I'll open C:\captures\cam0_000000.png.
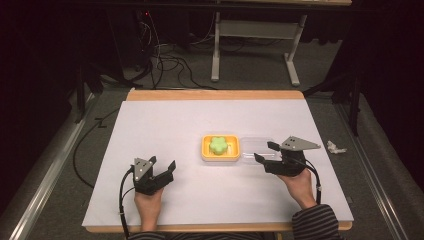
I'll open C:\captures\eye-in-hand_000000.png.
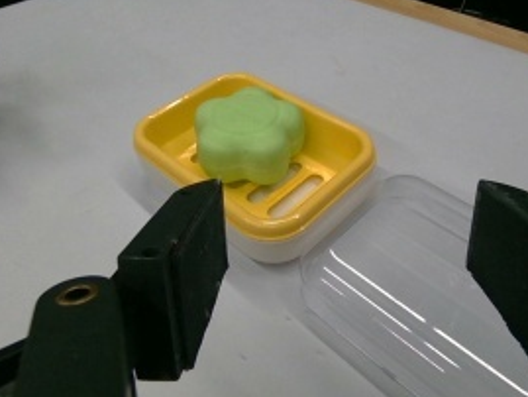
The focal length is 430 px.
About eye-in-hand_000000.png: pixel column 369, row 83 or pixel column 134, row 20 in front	Pixel column 369, row 83.
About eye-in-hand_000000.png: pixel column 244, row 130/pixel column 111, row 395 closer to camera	Pixel column 111, row 395.
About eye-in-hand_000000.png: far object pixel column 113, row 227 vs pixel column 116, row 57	Pixel column 116, row 57.
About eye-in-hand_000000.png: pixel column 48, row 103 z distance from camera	35.7cm.
